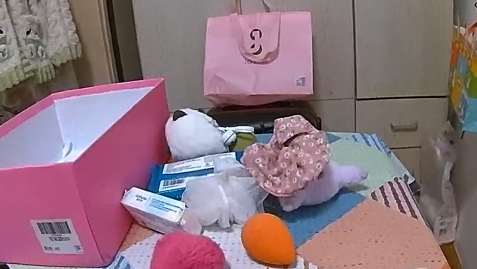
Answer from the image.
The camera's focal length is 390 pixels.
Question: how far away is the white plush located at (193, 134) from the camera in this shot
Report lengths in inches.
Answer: about 17.9 in

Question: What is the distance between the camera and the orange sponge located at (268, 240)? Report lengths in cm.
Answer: about 31.7 cm

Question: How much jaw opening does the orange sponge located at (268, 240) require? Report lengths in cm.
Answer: about 4.4 cm

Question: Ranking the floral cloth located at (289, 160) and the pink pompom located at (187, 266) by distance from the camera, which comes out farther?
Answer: the floral cloth

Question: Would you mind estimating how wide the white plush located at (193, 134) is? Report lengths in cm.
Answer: about 6.7 cm

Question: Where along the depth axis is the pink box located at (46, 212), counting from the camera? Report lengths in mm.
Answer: about 295 mm

